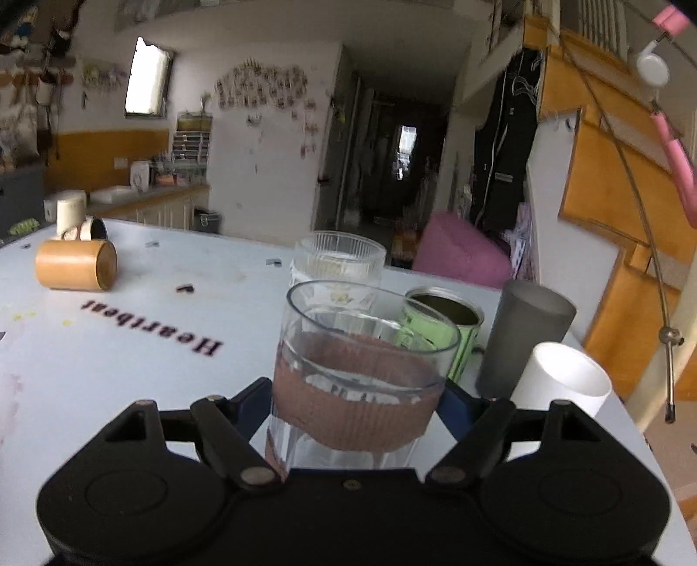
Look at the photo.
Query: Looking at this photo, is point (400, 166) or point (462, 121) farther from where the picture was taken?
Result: point (400, 166)
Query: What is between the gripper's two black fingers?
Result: A clear glass with a brownish-pink band around it is between the fingers.
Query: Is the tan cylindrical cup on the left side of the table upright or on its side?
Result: It is lying on its side.
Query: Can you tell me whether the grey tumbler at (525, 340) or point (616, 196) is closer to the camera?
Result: the grey tumbler at (525, 340)
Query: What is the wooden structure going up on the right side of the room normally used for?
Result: Climbing to an upper floor
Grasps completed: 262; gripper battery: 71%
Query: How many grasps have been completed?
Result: 262 grasps
